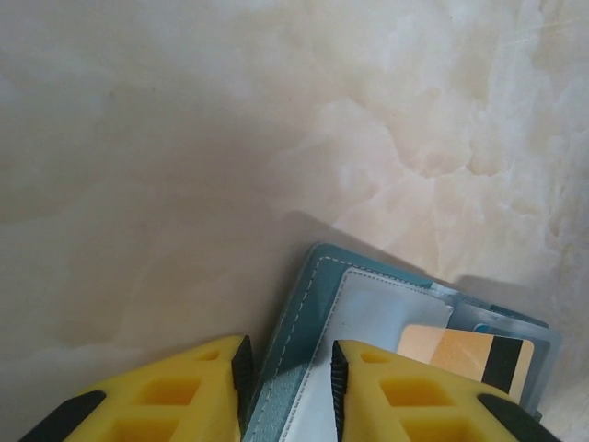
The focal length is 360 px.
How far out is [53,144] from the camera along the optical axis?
0.209 ft

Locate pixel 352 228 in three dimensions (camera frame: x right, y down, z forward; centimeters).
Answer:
(1.9, 0.1, 10.4)

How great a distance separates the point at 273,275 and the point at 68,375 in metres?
0.049

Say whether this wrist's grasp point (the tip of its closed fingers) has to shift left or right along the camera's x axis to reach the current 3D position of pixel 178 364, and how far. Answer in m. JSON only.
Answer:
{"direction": "left", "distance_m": 0.024}

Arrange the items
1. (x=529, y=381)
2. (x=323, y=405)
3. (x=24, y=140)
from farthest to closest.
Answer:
1. (x=529, y=381)
2. (x=323, y=405)
3. (x=24, y=140)

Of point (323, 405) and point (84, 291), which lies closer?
point (84, 291)

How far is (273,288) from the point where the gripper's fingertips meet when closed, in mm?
18

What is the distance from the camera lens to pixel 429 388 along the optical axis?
0.225 feet

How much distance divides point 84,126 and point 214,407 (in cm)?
5.5

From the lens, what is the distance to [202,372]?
2.80 inches

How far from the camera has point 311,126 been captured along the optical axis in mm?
90

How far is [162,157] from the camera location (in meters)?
0.073

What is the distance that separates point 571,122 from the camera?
157mm

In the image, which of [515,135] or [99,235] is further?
[515,135]

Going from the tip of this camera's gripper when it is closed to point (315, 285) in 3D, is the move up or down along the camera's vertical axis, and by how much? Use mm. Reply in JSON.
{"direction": "up", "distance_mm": 18}

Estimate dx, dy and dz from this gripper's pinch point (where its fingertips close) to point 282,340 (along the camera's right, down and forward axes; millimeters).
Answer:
(-2, -4, 1)

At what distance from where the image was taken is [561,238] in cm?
17.7

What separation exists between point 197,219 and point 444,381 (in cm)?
5.9

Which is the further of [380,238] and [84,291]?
[380,238]

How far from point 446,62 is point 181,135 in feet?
0.278

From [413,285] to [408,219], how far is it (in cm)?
2.1

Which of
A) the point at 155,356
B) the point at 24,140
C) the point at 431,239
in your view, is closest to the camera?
the point at 24,140

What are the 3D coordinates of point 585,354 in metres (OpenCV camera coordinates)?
(0.191, 0.084, 0.230)

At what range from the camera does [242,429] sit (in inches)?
3.52

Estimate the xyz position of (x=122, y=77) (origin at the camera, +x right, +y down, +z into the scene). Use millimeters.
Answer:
(-31, -27, 67)

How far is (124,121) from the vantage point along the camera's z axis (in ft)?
0.225

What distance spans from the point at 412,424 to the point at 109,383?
0.177 ft
